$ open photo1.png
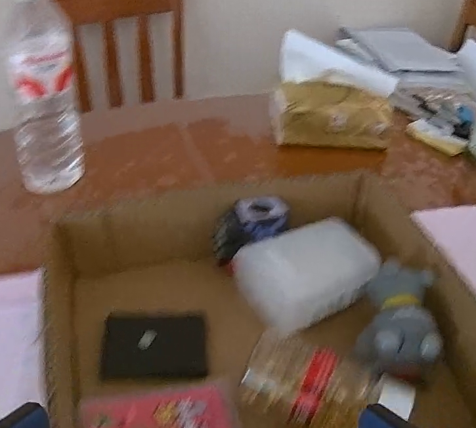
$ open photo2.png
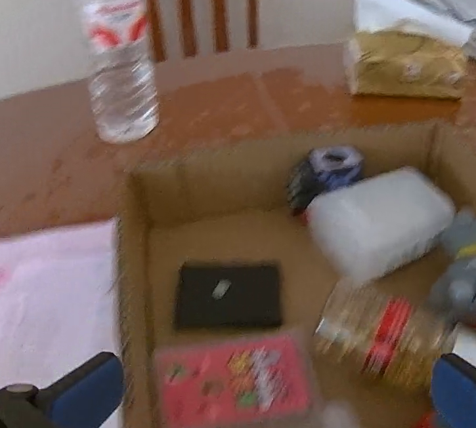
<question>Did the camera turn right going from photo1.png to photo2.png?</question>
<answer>no</answer>
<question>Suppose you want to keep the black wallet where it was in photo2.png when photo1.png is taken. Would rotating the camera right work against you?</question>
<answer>yes</answer>
